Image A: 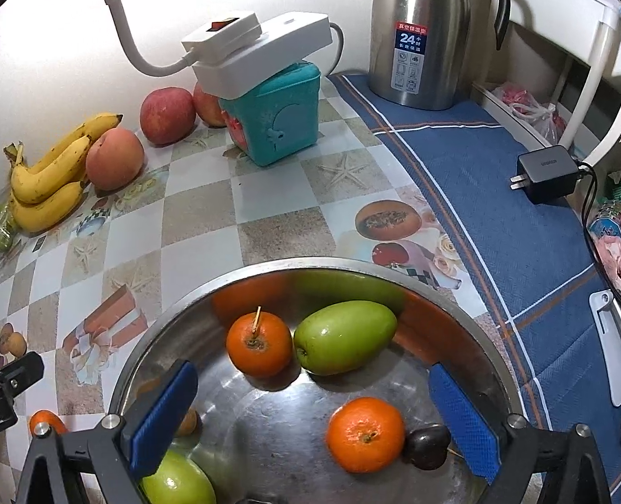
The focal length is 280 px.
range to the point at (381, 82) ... 316mm
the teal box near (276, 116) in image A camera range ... 213mm
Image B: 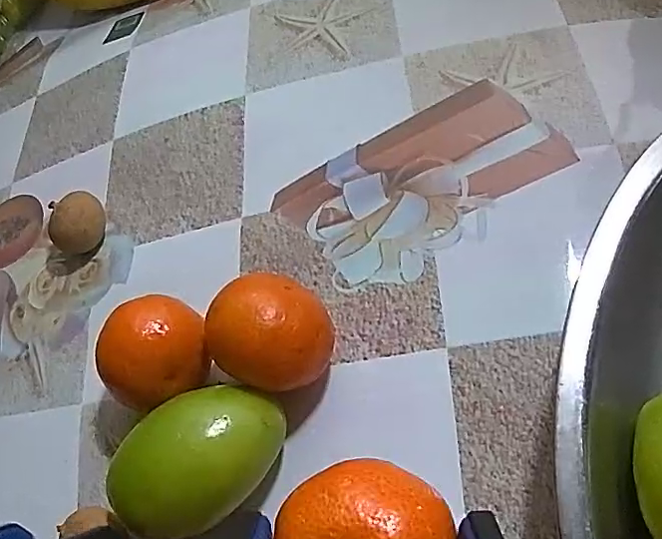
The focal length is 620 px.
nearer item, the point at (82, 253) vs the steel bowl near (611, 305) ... The steel bowl near (611, 305)
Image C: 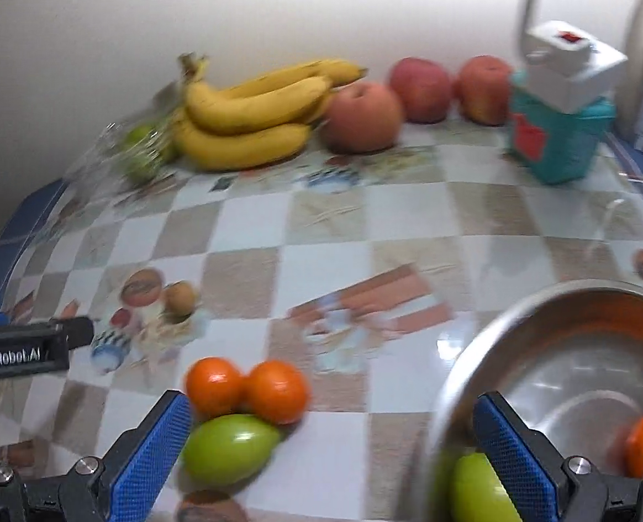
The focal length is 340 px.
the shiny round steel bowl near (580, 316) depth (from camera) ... 160mm
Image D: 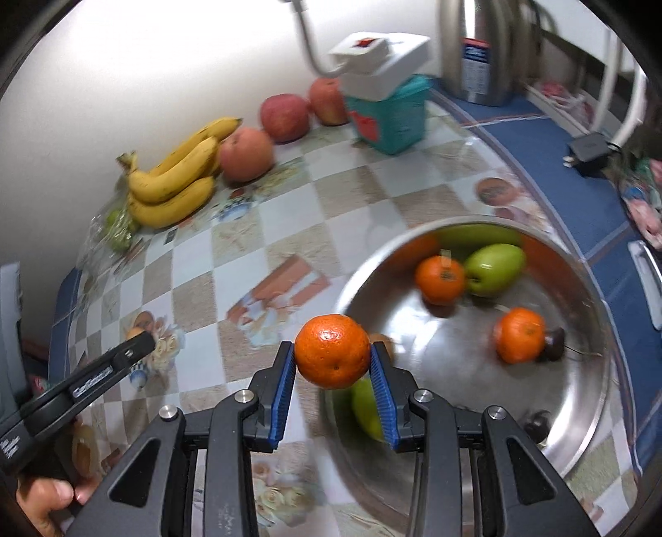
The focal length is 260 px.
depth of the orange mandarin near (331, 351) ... 105mm
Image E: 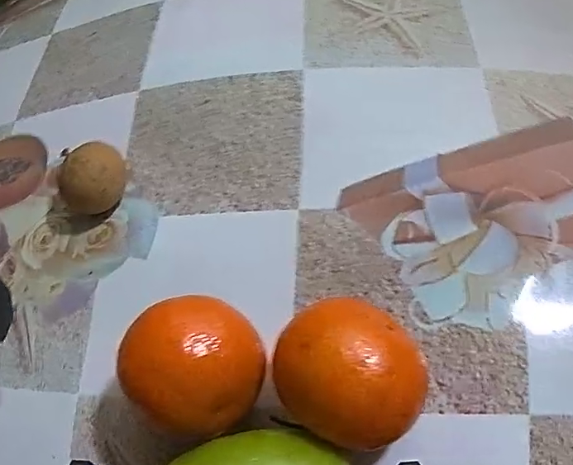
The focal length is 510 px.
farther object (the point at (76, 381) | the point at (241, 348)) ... The point at (76, 381)
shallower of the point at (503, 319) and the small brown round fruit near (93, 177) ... The point at (503, 319)
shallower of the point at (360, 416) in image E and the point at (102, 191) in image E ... The point at (360, 416) in image E
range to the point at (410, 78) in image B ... 227mm
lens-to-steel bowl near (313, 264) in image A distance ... 155mm
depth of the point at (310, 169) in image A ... 247mm
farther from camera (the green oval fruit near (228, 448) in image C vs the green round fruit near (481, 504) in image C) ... The green oval fruit
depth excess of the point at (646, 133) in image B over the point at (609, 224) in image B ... 42mm
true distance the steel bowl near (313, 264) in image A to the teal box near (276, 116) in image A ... 137mm
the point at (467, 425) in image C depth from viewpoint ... 146mm
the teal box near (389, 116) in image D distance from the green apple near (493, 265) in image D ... 175mm
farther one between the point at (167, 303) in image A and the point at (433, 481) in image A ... The point at (167, 303) in image A
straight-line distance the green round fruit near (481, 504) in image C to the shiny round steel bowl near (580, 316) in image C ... 127mm
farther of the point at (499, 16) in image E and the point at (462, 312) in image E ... The point at (499, 16) in image E
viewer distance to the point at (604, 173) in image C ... 249mm
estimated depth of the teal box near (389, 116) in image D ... 210mm
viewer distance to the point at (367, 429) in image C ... 168mm
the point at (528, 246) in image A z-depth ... 192mm
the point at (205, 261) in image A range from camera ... 197mm
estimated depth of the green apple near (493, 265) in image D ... 155mm
